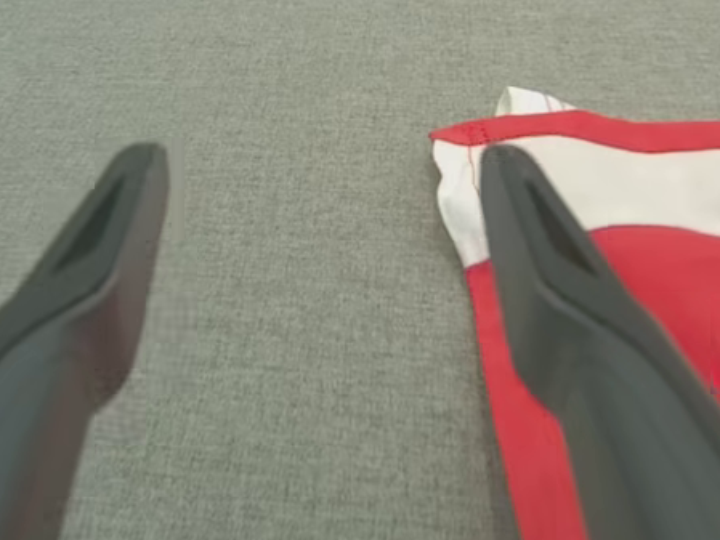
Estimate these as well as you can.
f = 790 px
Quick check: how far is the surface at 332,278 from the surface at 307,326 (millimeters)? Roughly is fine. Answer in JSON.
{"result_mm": 17}
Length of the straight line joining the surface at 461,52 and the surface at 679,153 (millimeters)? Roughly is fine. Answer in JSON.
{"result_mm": 94}
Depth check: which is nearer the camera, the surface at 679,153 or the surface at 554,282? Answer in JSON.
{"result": "surface at 554,282"}
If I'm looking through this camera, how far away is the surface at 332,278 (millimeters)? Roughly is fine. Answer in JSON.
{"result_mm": 221}
